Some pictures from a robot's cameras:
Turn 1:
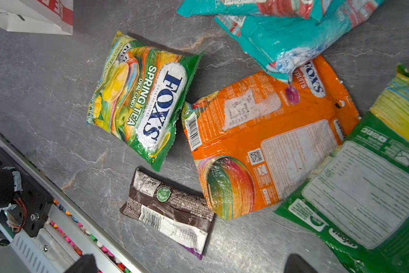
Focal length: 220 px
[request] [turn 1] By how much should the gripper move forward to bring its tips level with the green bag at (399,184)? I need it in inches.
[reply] 2.4 inches ahead.
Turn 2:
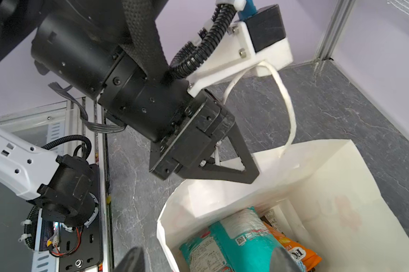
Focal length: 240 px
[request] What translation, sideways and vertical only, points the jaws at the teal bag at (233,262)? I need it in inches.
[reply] About 1.4 inches right and 7.3 inches down.
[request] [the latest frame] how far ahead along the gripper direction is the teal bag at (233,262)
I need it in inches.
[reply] Roughly 5.1 inches ahead of the tips.
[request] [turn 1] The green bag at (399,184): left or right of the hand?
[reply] Right for the green bag at (399,184).
